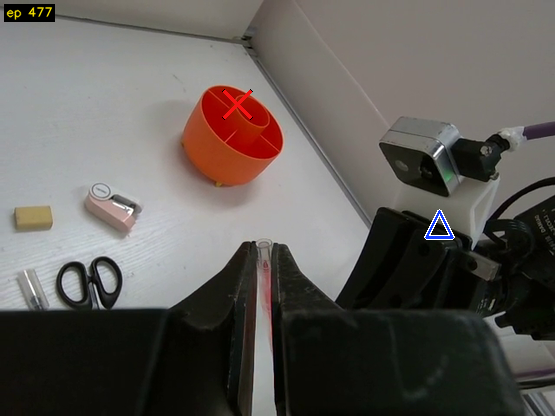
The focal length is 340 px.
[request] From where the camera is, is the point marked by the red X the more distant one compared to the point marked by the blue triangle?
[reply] Yep.
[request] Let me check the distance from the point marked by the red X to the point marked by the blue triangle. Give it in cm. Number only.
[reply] 39.0
